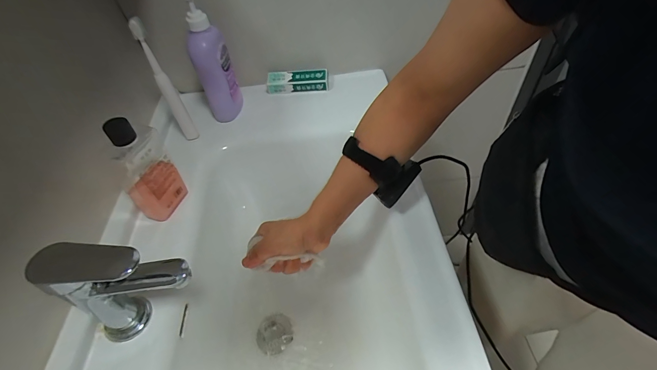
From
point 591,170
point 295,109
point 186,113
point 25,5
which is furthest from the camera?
point 295,109

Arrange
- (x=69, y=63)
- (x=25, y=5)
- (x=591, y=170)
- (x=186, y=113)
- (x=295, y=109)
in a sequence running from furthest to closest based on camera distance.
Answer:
1. (x=295, y=109)
2. (x=186, y=113)
3. (x=69, y=63)
4. (x=25, y=5)
5. (x=591, y=170)

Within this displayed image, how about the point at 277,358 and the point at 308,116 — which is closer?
the point at 277,358

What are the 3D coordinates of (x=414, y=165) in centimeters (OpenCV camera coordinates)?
(11.5, -2.6, 43.3)

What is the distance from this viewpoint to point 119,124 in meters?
0.43

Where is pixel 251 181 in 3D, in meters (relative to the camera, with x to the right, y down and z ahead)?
(-0.154, -0.006, 0.648)

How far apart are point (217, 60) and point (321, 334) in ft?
1.70

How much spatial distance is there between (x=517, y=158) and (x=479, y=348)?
23.4cm

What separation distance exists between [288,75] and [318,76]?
0.222 feet

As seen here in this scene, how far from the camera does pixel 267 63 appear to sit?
0.69 m

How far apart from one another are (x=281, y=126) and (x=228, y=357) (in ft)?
1.41

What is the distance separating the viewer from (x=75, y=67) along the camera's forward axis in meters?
0.52

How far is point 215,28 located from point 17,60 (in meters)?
0.29

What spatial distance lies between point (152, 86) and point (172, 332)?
448mm

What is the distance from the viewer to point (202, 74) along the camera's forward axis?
0.60m

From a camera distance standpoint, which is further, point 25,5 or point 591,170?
point 25,5

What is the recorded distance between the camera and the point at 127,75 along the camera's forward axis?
22.82 inches

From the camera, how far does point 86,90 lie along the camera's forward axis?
57.8 cm

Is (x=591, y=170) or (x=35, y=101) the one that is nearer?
(x=591, y=170)

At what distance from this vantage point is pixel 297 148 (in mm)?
669

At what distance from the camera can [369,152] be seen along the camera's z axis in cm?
39.1

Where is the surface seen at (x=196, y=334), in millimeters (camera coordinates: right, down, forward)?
(-209, 237, 514)

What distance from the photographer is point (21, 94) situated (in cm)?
53.3
